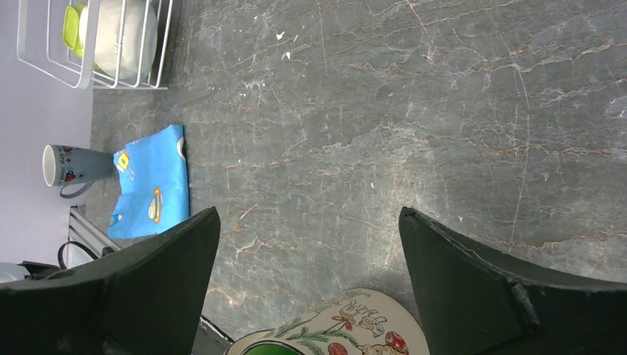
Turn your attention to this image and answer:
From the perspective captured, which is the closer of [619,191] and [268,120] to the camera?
[619,191]

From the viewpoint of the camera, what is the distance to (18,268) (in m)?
0.427

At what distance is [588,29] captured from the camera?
18.3 centimetres

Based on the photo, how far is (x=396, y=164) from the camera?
0.835 feet

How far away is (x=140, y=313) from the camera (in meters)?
0.081

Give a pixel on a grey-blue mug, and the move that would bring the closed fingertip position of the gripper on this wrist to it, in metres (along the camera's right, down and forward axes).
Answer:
[70,164], offset (-0.396, -0.040, 0.373)

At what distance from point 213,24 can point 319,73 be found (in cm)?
18.6

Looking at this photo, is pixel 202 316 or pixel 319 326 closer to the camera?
pixel 319 326

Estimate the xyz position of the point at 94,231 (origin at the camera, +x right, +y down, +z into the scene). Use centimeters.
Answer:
(-43.6, 10.5, 63.5)

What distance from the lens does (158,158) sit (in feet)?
1.482

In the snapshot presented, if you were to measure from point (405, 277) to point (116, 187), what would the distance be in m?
0.535

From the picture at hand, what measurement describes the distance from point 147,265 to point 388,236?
0.676 feet

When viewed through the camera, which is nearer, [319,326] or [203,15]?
[319,326]

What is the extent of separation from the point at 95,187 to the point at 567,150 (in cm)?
73.1

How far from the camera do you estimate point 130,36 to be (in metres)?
0.403

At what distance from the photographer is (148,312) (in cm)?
8.5

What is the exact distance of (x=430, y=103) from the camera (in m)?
0.238

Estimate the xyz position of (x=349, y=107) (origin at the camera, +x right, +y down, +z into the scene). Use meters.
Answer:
(0.033, -0.062, 0.279)
